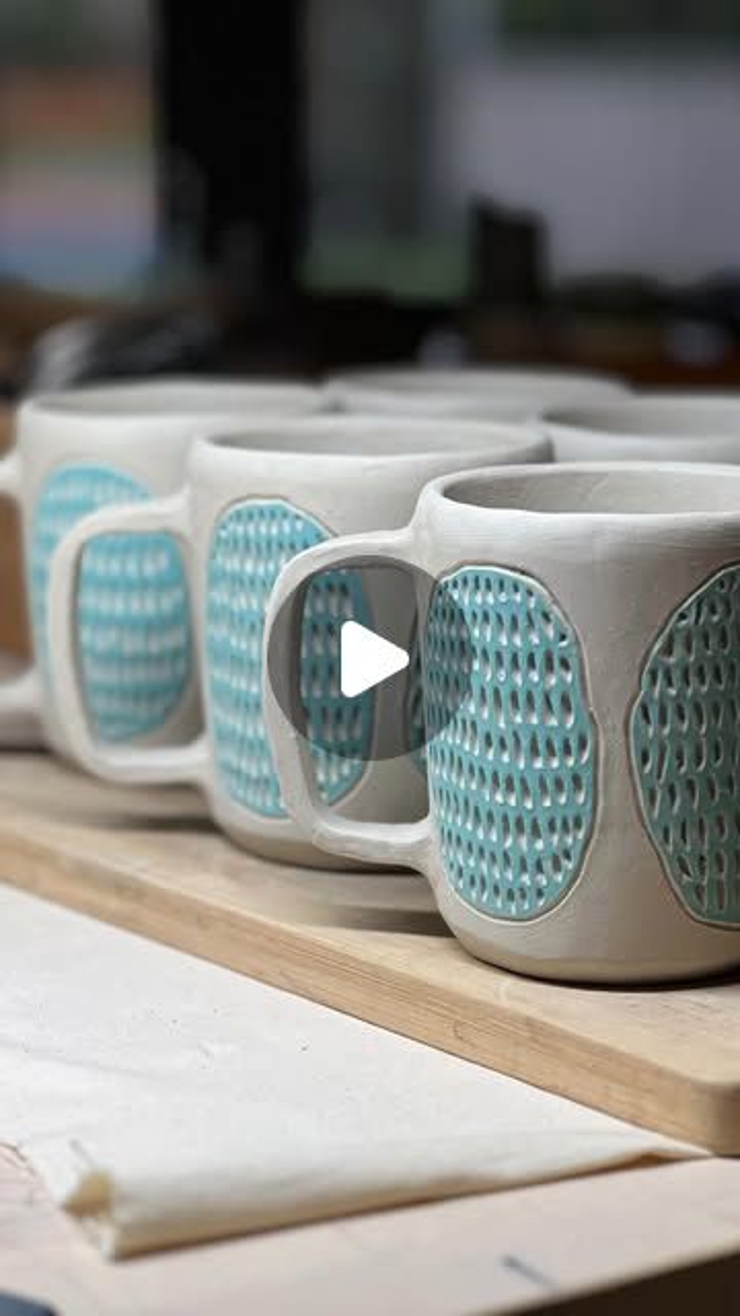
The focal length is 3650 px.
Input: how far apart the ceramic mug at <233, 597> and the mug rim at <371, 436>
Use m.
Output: Approx. 0.067m.
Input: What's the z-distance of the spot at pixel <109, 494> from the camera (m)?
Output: Approx. 0.950m.
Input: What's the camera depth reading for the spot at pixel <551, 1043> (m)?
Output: Approx. 0.783m.
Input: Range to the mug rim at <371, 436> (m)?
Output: Approx. 0.917m.
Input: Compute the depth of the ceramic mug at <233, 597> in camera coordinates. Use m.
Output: Approx. 0.875m.
